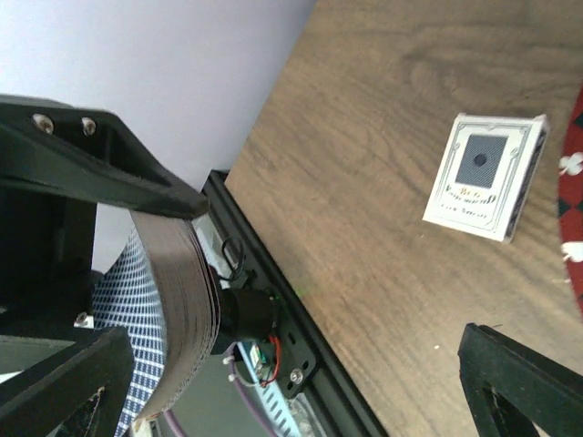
For alignment with the small white box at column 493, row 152, the direction of travel is right.
The forward offset of the small white box from the gripper's fingertips along the gripper's pointing direction is 0.190m.
On the wrist cam picture, the small white box is away from where the fingers aim, vertically, by 0.005m up.
